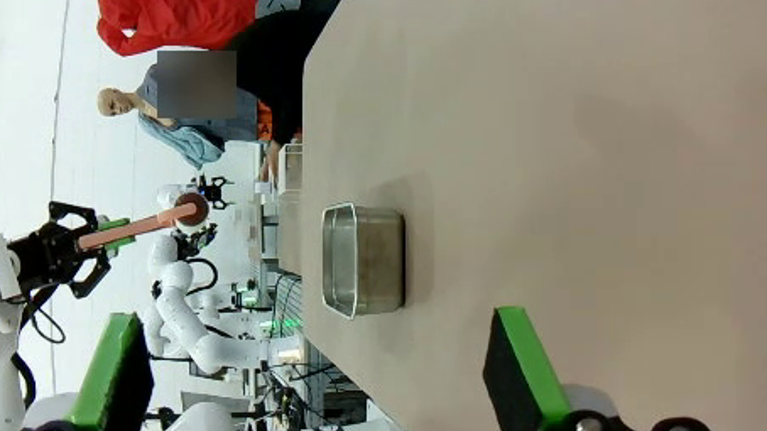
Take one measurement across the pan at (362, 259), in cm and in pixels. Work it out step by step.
True size ≈ 11.2 cm
Opposite edges: (363, 207), (363, 315)
Size in pixels = 315 - 207 = 108 px
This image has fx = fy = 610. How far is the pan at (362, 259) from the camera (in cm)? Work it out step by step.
Depth = focal length * true size / size in pixels = 610 * 11.2 / 108 = 63.3 cm
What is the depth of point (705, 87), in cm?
24.3
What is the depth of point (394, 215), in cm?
63.8
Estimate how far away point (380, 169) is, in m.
0.734
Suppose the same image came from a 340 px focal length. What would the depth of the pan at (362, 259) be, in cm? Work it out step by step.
Depth = focal length * true size / size in pixels = 340 * 11.2 / 108 = 35.3 cm
